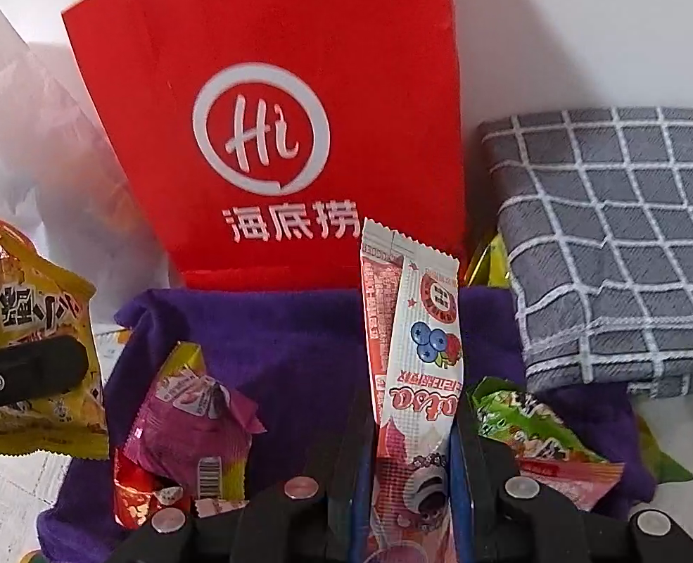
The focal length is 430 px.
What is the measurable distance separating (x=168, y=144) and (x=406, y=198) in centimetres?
15.2

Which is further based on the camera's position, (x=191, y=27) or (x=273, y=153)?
(x=273, y=153)

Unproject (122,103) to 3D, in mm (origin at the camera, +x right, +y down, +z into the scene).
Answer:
(-142, -109, 228)

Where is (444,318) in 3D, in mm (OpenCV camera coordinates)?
(25, 10, 111)

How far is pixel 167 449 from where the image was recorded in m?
0.20

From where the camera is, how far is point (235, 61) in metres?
0.20

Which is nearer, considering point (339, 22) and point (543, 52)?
point (339, 22)

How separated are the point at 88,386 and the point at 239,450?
0.11m

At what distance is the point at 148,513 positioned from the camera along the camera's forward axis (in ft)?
0.65

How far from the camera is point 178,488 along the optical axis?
205 millimetres

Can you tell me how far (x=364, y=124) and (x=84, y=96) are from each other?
0.25 metres

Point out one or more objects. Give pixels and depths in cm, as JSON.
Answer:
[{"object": "pink long snack stick", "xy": [412, 380], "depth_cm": 10.2}, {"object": "red paper bag", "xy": [276, 96], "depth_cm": 21.4}, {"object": "magenta packet", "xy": [190, 414], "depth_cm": 20.8}, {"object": "grey checked cloth", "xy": [669, 239], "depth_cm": 23.1}, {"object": "green packet", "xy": [515, 414], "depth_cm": 18.6}]

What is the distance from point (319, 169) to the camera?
0.24 meters

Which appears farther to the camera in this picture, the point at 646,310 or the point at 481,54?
the point at 481,54

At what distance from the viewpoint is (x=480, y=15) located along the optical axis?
268mm

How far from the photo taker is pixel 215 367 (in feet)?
1.02

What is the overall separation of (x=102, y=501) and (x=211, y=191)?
217mm

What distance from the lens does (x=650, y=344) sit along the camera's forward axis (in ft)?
0.61
